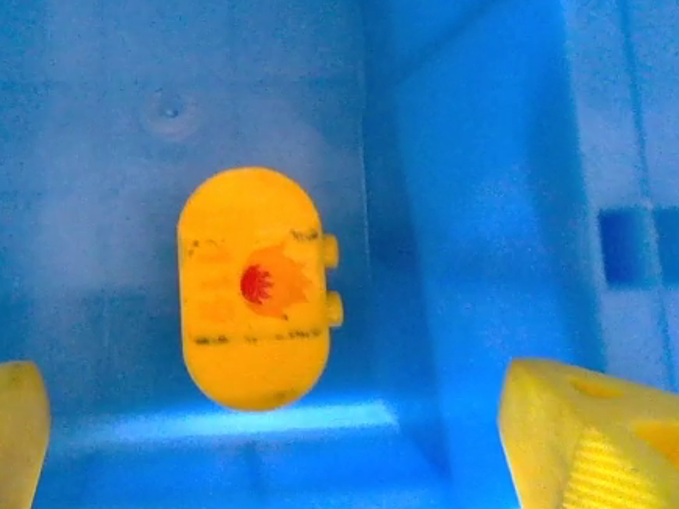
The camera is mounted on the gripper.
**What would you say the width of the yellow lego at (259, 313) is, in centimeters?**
3.7 cm

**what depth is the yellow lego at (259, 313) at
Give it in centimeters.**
15.8 cm

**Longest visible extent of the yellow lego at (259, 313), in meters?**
0.062 m

